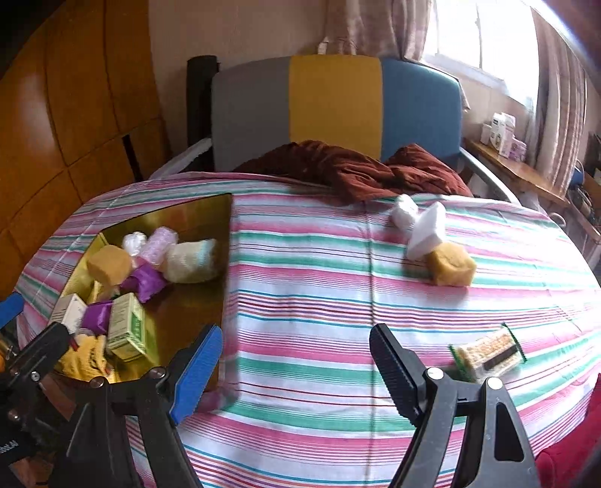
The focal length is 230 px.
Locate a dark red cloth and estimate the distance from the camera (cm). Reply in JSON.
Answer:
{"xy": [349, 169], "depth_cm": 37.2}

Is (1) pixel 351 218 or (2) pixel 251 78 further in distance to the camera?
(2) pixel 251 78

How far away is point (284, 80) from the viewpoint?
0.731m

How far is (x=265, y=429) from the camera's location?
0.149 metres

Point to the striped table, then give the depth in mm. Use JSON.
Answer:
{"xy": [301, 293], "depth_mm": 247}

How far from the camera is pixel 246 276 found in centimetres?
27.0

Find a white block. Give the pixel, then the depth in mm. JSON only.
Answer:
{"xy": [426, 231], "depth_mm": 258}

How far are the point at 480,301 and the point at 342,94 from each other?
88.5cm

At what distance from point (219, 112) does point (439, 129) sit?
3.075 feet

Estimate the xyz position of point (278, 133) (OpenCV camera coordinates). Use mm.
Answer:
(-72, -504, 848)

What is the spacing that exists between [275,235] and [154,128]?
1140 millimetres

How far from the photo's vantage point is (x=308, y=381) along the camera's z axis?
17.8 cm

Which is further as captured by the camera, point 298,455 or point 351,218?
point 351,218

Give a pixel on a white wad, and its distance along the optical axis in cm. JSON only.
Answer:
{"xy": [404, 212], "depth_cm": 30.7}

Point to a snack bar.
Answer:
(488, 353)

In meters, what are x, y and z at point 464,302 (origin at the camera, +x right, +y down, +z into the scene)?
(0.195, 0.053, 0.214)

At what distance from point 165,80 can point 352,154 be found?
1212 millimetres

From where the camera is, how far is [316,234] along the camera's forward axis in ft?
1.031

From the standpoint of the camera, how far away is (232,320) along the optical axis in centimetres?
21.9

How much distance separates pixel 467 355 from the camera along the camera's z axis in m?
0.157

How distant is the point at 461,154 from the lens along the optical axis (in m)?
0.735

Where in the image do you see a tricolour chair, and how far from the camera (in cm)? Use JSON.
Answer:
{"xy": [334, 105], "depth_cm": 77.1}

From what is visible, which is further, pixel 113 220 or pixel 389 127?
pixel 389 127
